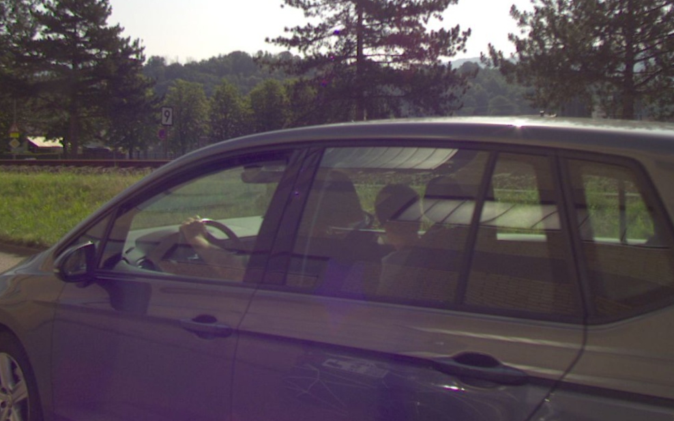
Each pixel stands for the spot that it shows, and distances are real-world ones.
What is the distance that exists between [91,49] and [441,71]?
79.0 feet

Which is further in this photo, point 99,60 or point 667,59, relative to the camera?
point 99,60

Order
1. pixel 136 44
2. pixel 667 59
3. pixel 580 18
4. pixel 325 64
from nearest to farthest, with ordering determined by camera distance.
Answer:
1. pixel 580 18
2. pixel 667 59
3. pixel 325 64
4. pixel 136 44

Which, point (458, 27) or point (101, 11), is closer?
point (458, 27)

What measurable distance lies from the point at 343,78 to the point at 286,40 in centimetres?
298

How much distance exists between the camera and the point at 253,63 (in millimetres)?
30689

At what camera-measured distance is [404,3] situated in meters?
28.0

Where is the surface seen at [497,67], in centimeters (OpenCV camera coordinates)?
(542, -469, 2294)

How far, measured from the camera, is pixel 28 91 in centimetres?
4153

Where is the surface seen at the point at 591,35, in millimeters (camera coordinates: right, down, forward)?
(7273, -4862, 19414)

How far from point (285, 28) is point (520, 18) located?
9916 mm

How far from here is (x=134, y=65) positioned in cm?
4351

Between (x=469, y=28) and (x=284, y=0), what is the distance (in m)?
8.51

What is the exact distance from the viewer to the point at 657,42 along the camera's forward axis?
2519cm

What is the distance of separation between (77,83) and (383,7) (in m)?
21.6

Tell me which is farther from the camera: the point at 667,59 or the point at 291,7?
the point at 291,7

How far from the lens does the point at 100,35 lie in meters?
42.9

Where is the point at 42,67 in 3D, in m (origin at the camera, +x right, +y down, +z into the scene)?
(-18.97, -8.91, 42.34)

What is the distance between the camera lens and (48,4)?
43861mm

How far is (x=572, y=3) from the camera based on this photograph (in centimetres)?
2247

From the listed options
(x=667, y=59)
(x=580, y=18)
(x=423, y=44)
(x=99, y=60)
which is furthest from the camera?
(x=99, y=60)

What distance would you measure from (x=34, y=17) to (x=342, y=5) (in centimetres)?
2403

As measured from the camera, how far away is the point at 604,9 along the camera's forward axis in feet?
69.7
